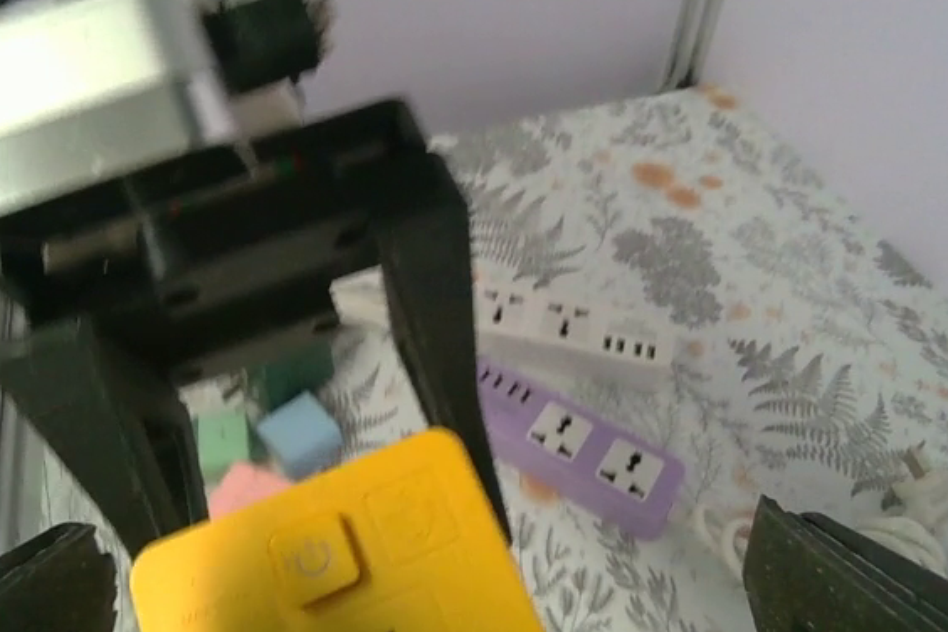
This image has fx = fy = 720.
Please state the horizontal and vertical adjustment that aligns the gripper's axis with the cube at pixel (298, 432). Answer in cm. left by 9.7 cm / down by 21.1 cm
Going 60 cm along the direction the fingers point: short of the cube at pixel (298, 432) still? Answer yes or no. no
